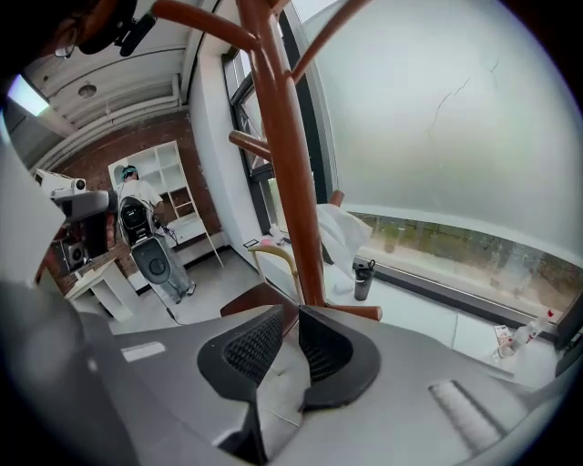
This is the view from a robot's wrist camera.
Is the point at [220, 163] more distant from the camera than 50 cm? Yes
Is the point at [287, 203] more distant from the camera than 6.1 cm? Yes
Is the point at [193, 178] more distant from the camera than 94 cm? Yes
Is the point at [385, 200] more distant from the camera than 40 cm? Yes
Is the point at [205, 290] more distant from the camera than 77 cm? Yes
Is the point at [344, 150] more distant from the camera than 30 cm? Yes
